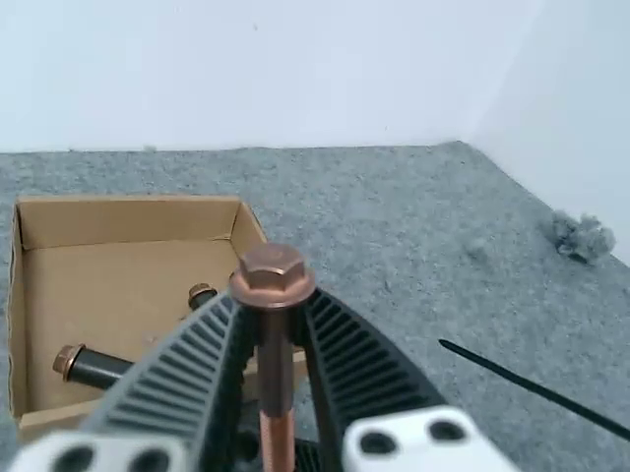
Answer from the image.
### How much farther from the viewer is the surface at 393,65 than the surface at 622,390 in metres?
It's 0.167 m farther away.

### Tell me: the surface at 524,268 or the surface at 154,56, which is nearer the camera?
the surface at 154,56

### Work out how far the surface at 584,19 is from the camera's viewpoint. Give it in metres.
Approximately 0.580 m.

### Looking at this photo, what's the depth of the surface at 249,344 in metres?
Roughly 0.109 m.

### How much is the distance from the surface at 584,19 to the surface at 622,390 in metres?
Somewhere around 0.470 m.

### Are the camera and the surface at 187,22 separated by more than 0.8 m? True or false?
false

